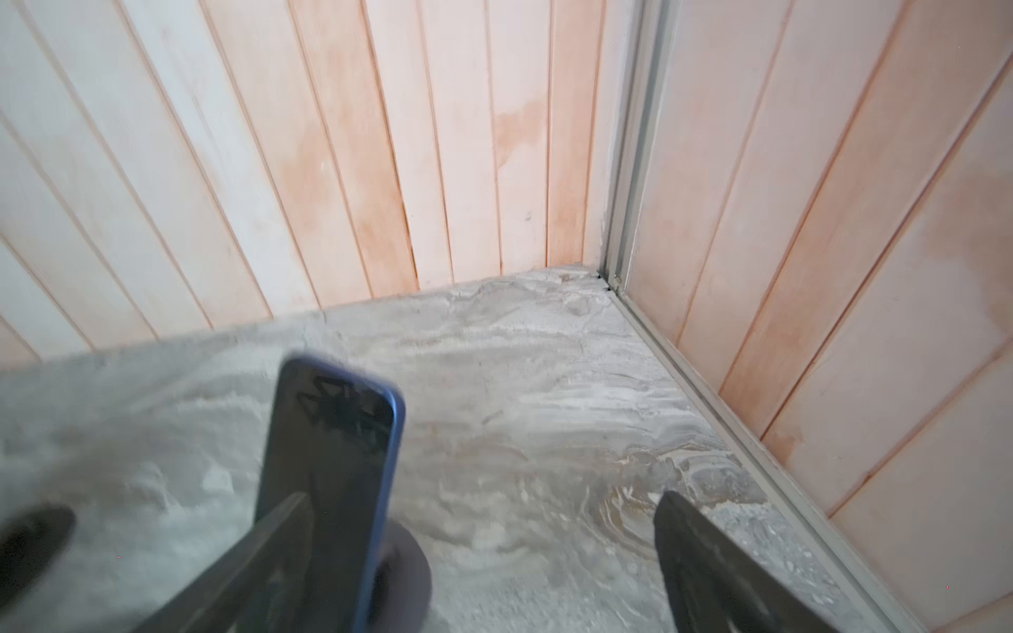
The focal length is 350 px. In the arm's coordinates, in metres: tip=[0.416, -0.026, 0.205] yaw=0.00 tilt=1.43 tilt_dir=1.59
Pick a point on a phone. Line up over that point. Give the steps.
Phone: at (339, 412)
Going straight down, the gripper lands: below the picture
Gap right in the picture ≈ -0.065 m
Gap up in the picture ≈ 0.057 m
Picture right, in the arm's axes = (cos(yaw), sin(yaw)) = (cos(0.00), sin(0.00)) = (1.000, 0.000)
Picture up, in the arm's axes = (-sin(yaw), cos(yaw)) = (0.000, 1.000)
Move = gap right * picture right + gap up * picture up = -0.065 * (1.000, 0.000) + 0.057 * (0.000, 1.000) = (-0.065, 0.057) m
Target = tip + move = (0.416, -0.026) + (-0.065, 0.057) = (0.351, 0.031) m
Distance to move = sqrt((-0.065)^2 + 0.057^2) = 0.086 m
Already lined up (within 0.02 m)? 0.086 >= 0.02, so no
